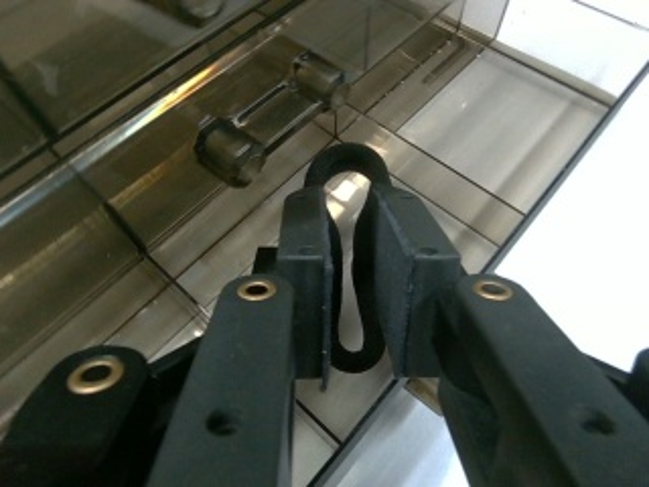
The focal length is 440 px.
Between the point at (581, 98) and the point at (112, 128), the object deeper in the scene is the point at (581, 98).
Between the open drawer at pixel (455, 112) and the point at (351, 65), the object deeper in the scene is the open drawer at pixel (455, 112).
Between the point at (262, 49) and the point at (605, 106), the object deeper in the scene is the point at (605, 106).
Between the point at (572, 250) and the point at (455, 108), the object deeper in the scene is the point at (455, 108).
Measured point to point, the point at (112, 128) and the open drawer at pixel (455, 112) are 0.12 m apart.
